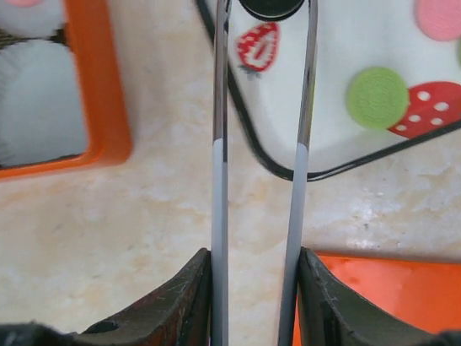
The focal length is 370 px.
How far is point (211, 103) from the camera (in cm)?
28.0
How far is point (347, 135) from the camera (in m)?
0.277
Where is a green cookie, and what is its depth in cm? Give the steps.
Pixel: (377, 93)
Edge pixels: (346, 98), (408, 98)
Apparent size = 408 - 346 = 62 px
True size ≈ 4.5 cm
Distance = focal length * true size / apparent size = 370 * 4.5 / 62 = 26.9 cm
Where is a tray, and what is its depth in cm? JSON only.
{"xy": [370, 35], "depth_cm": 26.9}
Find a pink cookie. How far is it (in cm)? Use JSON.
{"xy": [447, 17], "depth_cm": 26.4}
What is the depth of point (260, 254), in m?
0.291
